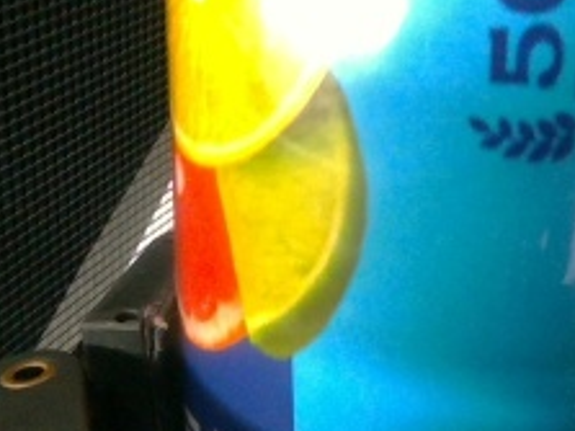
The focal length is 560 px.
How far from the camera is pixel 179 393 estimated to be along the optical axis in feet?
0.241

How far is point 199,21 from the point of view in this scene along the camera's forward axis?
0.055 metres

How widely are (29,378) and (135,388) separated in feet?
0.040

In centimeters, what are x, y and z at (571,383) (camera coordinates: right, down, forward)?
(2.9, 1.7, 5.5)

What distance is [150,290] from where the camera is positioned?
0.078 m

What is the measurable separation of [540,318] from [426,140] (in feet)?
0.069

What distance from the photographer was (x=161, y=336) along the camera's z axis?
0.232ft

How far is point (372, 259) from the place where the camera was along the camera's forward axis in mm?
51

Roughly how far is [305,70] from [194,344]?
0.034 meters

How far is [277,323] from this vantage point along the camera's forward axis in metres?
0.056

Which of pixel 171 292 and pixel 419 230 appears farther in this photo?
pixel 171 292

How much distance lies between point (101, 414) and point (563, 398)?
55 mm

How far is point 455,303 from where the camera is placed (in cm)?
5.1

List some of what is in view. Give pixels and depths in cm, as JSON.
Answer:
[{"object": "box", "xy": [449, 251], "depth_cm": 5.0}]

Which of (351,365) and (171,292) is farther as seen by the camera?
(171,292)

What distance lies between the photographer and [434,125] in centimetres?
4.8

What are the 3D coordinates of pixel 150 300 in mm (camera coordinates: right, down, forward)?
(-18, 11, 75)

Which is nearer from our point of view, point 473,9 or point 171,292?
point 473,9
